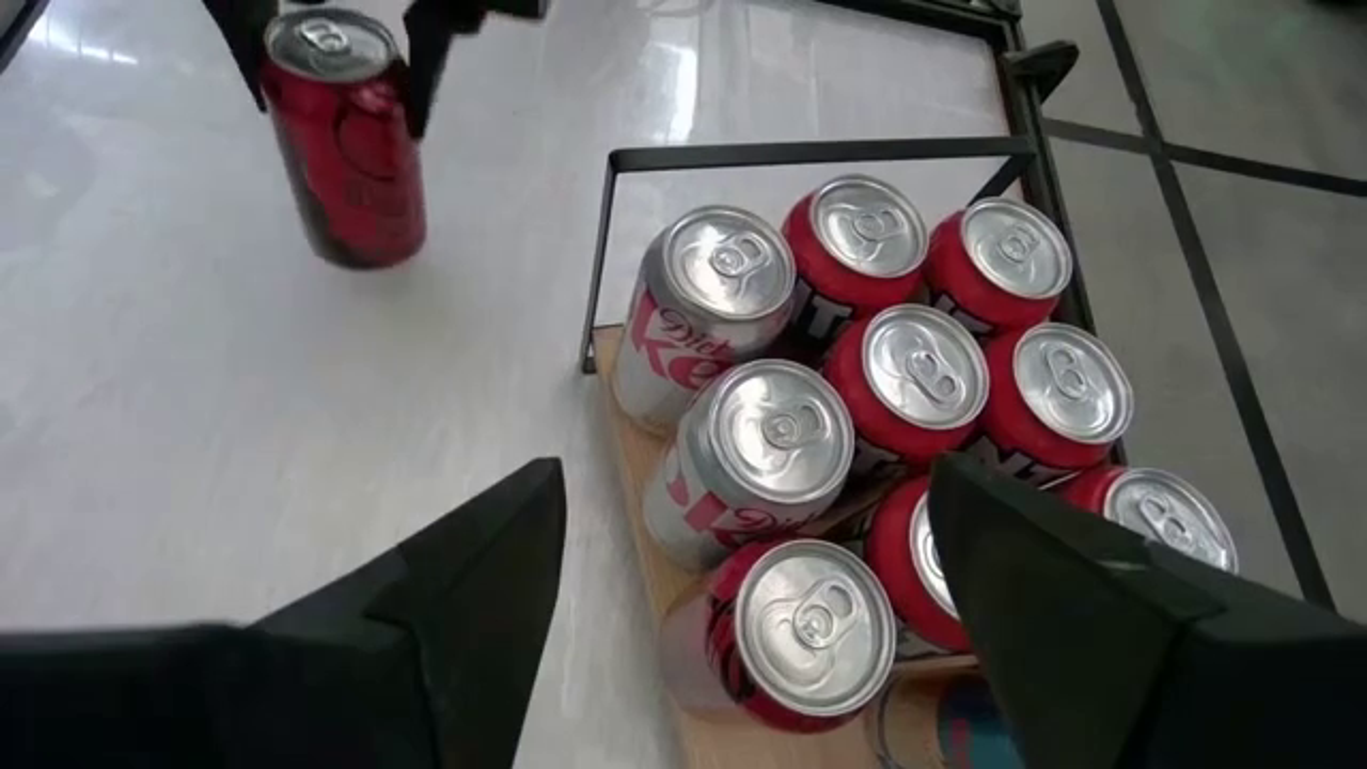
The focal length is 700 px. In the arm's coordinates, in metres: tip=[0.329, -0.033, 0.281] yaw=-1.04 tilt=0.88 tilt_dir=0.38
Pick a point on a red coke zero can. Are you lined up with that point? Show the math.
Red coke zero can: pixel (1060, 402)
Going straight down, the gripper lands at: (598, 689)
Gap right in the picture ≈ 0.166 m
Gap up in the picture ≈ 0.094 m
Picture right, in the arm's axes = (cos(yaw), sin(yaw)) = (cos(-1.04), sin(-1.04)) = (0.506, -0.862)
Picture up, in the arm's axes = (-sin(yaw), cos(yaw)) = (0.862, 0.506)
Move = gap right × picture right + gap up × picture up = 0.166 × (0.506, -0.862) + 0.094 × (0.862, 0.506) = (0.165, -0.096) m
New position = tip + move = (0.329, -0.033) + (0.165, -0.096) = (0.494, -0.129) m
Distance to move = √(0.165² + (-0.096)²) = 0.191 m
Lined up (within 0.02 m)? 0.191 ≥ 0.02, so no
